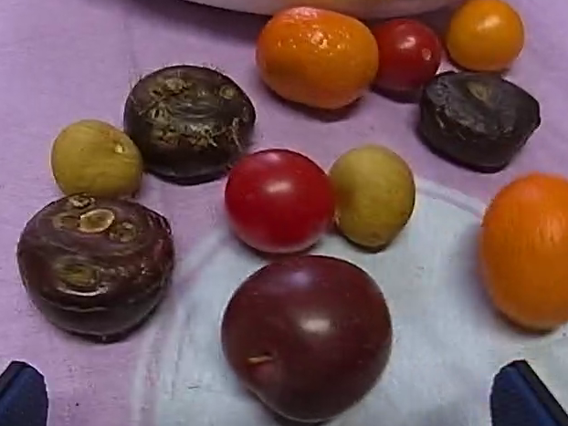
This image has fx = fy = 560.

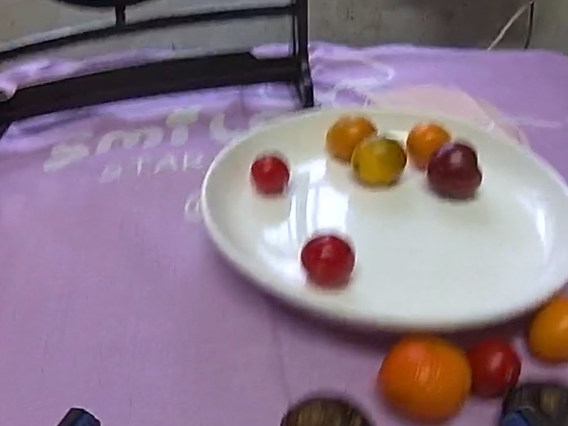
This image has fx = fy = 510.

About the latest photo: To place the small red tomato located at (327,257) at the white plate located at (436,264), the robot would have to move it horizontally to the right in the image.
